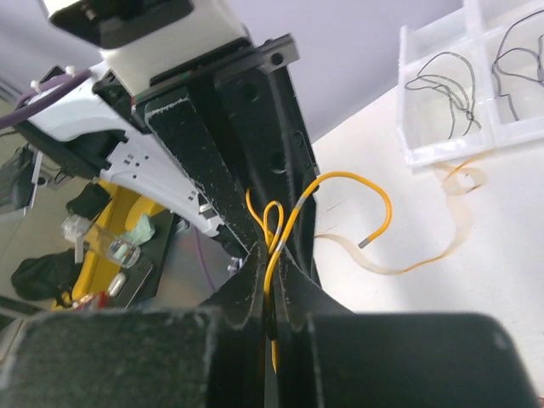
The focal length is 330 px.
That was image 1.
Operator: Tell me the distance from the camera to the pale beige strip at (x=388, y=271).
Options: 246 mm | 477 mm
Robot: 477 mm
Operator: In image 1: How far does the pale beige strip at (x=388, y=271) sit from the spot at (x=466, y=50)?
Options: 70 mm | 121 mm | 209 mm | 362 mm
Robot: 362 mm
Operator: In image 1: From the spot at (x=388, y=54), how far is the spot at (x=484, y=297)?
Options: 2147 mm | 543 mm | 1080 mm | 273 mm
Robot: 543 mm
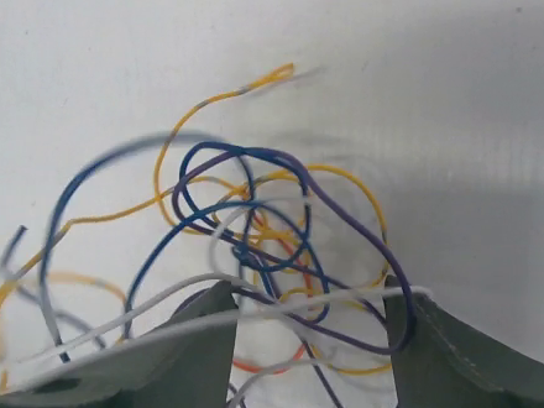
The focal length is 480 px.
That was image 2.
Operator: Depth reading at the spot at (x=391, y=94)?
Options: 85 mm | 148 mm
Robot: 148 mm
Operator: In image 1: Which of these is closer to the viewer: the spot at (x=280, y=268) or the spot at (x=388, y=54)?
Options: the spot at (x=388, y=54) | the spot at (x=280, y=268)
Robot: the spot at (x=280, y=268)
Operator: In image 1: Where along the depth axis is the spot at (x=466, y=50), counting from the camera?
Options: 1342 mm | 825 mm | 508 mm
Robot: 508 mm
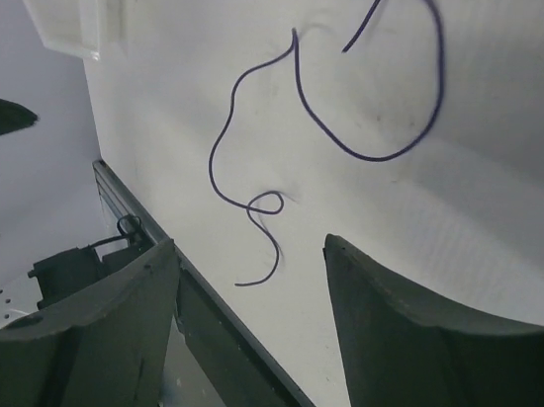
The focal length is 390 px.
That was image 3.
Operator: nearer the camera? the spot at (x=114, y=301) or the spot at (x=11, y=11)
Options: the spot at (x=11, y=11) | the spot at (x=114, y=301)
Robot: the spot at (x=114, y=301)
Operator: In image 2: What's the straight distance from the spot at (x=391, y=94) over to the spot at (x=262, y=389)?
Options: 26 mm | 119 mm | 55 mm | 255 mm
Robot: 119 mm
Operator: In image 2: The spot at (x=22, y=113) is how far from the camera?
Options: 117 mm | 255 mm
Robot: 255 mm
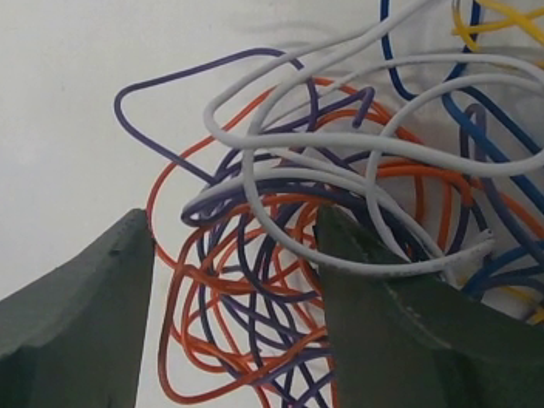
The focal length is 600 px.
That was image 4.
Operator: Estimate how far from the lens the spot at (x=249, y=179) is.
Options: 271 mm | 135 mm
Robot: 135 mm
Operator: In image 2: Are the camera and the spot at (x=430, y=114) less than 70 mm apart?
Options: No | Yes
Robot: No
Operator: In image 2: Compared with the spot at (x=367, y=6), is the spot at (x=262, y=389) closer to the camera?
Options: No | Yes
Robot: No
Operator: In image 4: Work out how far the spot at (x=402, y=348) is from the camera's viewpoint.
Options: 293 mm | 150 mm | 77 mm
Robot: 77 mm
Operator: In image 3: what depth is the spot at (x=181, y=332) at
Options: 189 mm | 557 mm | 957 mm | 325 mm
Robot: 557 mm
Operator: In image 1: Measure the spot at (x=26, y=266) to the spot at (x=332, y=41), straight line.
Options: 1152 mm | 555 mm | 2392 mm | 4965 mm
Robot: 2392 mm
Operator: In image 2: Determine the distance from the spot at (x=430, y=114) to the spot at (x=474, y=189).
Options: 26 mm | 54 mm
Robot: 26 mm
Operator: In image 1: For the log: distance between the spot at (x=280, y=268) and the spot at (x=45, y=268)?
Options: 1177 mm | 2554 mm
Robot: 2554 mm
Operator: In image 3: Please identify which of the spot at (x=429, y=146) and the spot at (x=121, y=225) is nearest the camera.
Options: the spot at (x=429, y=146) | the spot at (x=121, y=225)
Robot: the spot at (x=429, y=146)
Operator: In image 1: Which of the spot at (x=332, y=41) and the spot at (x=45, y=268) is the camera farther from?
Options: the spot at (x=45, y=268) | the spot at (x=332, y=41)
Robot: the spot at (x=45, y=268)
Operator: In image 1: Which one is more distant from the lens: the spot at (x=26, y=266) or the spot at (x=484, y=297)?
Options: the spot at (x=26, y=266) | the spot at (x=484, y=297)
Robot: the spot at (x=26, y=266)
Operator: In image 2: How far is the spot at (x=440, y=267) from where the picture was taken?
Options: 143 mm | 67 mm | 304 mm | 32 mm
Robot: 143 mm
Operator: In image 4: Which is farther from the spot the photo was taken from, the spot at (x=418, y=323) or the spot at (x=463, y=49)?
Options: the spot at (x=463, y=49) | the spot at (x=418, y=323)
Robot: the spot at (x=463, y=49)
